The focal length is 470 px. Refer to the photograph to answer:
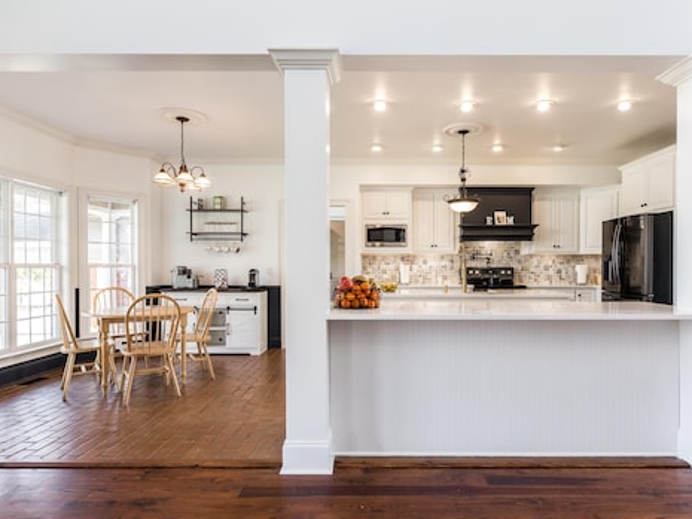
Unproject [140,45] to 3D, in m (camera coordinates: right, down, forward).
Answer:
(-1.12, -1.18, 2.67)

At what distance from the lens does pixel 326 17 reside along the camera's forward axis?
2.60 metres

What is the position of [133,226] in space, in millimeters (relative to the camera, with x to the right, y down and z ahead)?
(-2713, -416, 6188)

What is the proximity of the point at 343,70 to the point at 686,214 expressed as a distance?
7.19 feet

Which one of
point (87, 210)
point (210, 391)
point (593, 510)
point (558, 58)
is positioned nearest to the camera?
point (593, 510)

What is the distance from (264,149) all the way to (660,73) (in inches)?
167

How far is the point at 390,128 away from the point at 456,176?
169cm

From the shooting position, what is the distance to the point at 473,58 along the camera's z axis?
260 cm

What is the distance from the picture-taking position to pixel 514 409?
2747 mm

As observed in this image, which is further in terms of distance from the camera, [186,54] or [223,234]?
[223,234]

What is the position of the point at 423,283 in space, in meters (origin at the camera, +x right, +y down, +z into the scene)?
(1.13, 0.35, 6.68)

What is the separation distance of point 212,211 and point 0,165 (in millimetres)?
2417

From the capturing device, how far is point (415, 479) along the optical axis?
8.24 feet

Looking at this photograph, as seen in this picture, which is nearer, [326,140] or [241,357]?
[326,140]

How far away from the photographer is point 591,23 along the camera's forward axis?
8.25 feet

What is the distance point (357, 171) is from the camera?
20.5ft

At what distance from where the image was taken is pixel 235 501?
2336 mm

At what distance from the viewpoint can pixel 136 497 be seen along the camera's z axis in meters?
2.41

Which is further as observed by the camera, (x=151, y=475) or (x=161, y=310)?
(x=161, y=310)

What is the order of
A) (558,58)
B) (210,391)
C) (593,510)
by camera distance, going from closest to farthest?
1. (593,510)
2. (558,58)
3. (210,391)

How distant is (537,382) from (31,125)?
5.33 metres

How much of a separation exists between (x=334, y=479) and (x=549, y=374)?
140 cm

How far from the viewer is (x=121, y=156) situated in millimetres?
5965
